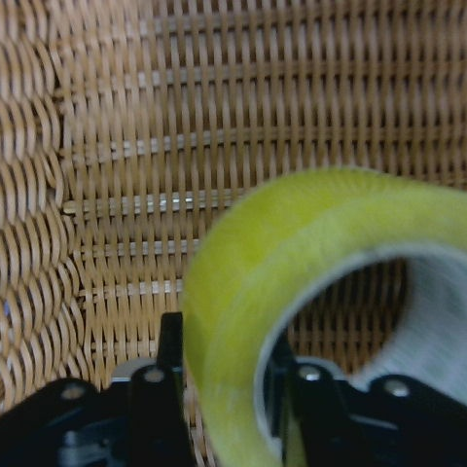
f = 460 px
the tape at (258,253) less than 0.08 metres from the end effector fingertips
yes
